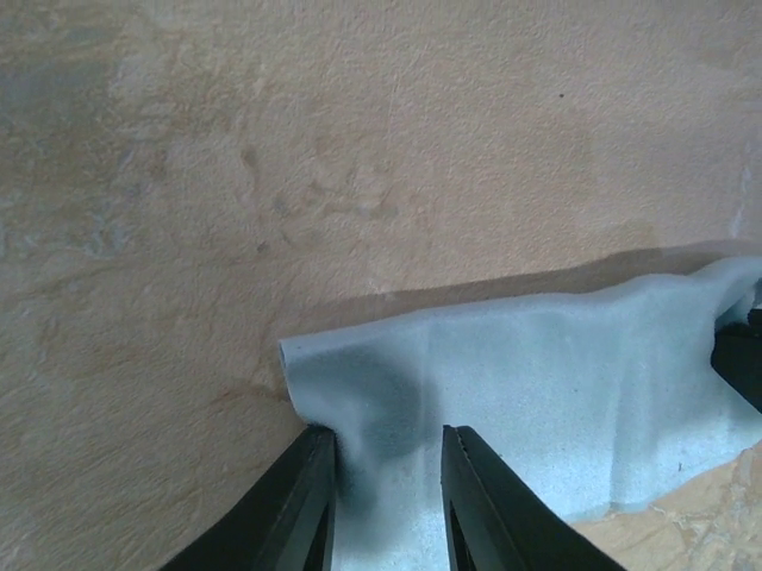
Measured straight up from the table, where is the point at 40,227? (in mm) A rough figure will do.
About 0 millimetres.
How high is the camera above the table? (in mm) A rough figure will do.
About 89 millimetres.
